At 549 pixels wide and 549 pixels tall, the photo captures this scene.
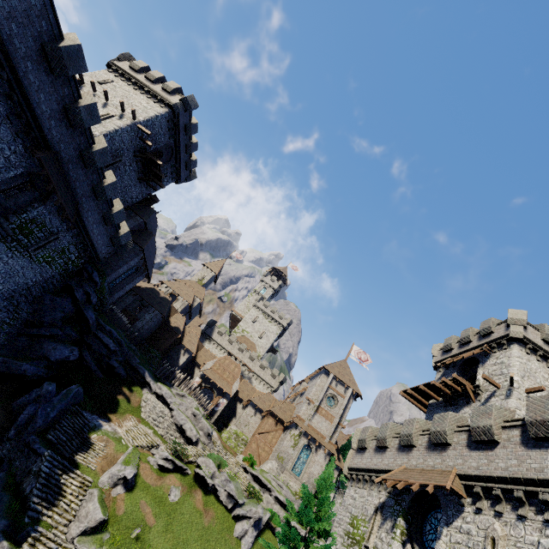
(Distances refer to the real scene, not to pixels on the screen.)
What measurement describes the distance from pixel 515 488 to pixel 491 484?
1152 millimetres

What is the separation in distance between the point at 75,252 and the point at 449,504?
1235 inches

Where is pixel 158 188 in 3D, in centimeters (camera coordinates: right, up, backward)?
(-1539, 1141, -3634)

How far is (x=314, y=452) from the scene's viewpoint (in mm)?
35469

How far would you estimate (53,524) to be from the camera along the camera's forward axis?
16.2 metres

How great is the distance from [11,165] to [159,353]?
96.3 ft

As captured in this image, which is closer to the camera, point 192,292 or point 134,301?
point 134,301

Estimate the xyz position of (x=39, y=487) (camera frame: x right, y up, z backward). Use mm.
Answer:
(-14076, -12789, -16469)

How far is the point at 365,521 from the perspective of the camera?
18.3 metres

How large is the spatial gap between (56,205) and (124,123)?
13.5 meters

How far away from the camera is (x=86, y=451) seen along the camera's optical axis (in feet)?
70.2

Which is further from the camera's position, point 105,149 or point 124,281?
point 124,281

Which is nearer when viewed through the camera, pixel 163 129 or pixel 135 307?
pixel 163 129

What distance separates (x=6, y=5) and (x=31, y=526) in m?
25.8

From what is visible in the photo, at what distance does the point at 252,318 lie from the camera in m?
71.9

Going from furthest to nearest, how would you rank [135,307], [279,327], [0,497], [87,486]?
[279,327]
[135,307]
[87,486]
[0,497]

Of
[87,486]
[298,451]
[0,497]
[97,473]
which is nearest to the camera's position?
[0,497]

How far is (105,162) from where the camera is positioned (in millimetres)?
20219

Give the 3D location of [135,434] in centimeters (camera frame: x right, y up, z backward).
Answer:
(-1362, -1563, -2681)

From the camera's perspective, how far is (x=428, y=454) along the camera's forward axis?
16703mm

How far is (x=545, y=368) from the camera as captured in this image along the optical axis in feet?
78.0

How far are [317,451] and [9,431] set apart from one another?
104ft

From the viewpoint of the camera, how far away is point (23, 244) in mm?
19812
